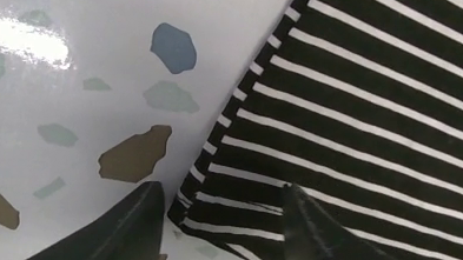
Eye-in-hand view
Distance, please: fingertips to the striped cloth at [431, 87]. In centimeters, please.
The fingertips are 7.8 centimeters from the striped cloth at [431, 87].
